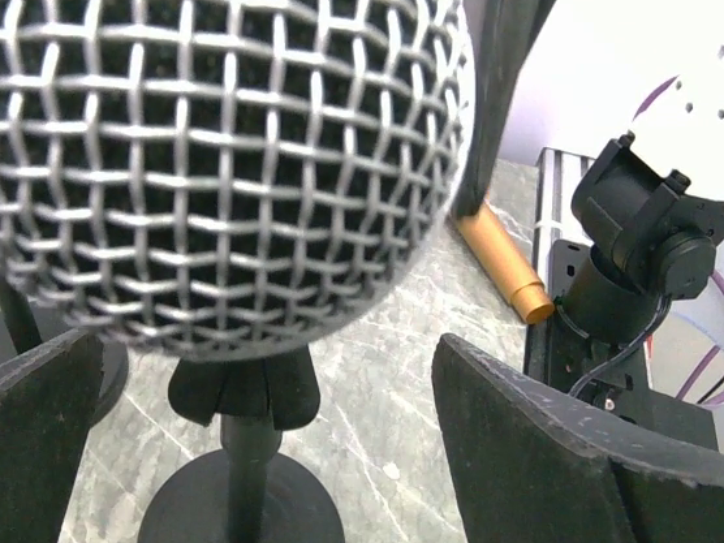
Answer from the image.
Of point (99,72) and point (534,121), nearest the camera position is point (99,72).
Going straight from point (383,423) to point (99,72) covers 33 cm.
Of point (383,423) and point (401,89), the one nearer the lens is point (401,89).
